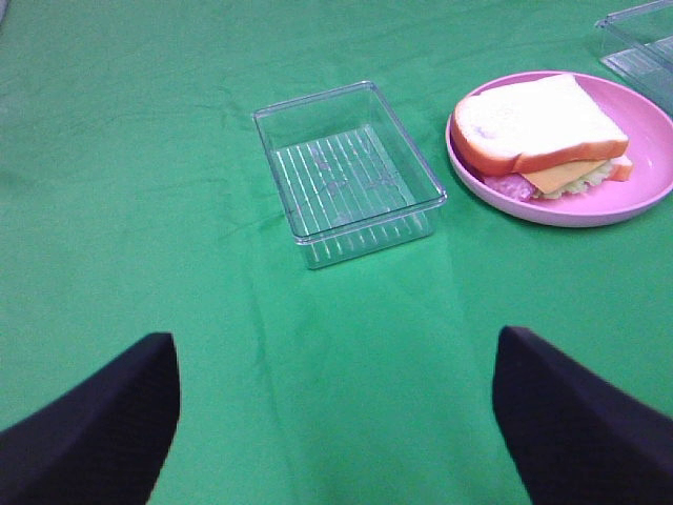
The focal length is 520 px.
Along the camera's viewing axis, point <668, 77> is 53.7 centimetres out.
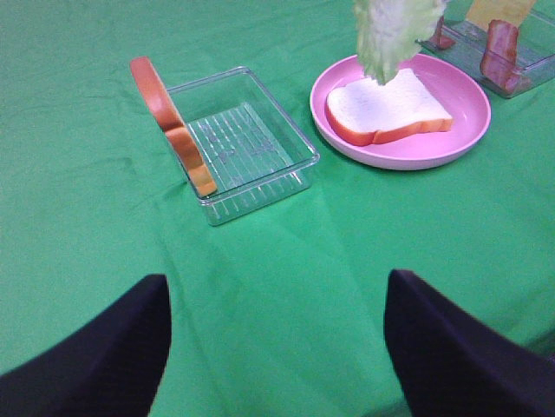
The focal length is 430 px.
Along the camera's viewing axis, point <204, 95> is 54.6 centimetres out.
